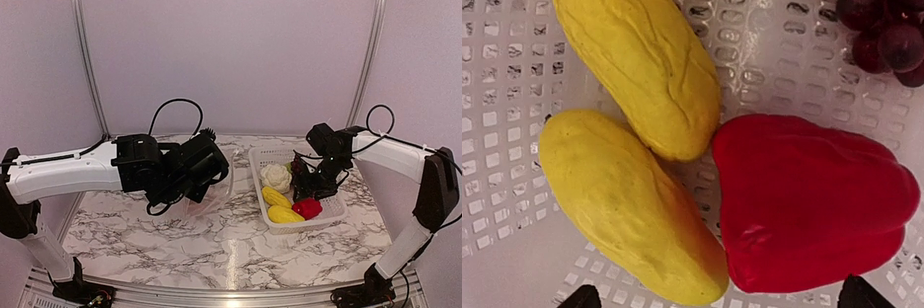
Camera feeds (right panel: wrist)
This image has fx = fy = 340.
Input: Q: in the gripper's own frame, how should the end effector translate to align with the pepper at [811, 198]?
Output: Right 3.3 centimeters; up 1.7 centimeters
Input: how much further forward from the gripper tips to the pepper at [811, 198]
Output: 3.0 centimeters
